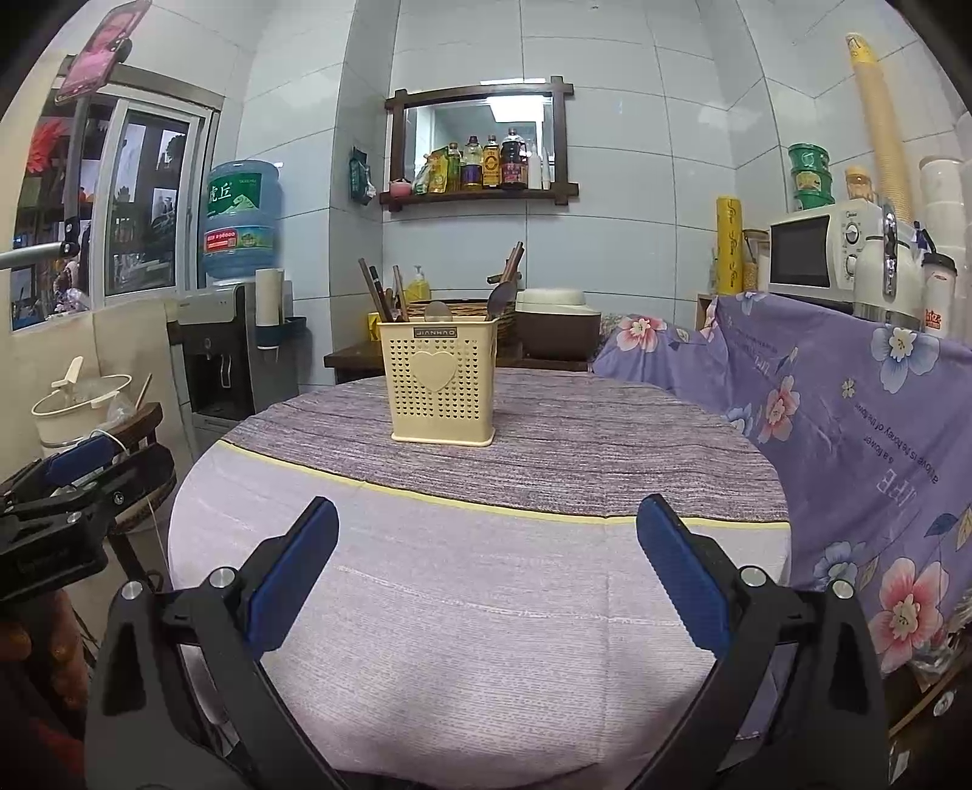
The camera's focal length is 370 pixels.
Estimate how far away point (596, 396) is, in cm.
65.1
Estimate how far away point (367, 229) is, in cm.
129.7
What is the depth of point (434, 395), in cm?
45.8
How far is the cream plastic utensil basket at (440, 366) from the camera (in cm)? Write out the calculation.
Actual size ~ 13.4 cm
Edges: (386, 381), (492, 381)
Apparent size = 492 - 386 = 106 px
Depth = focal length * actual size / apparent size = 370 * 13.4 / 106 = 46.8 cm
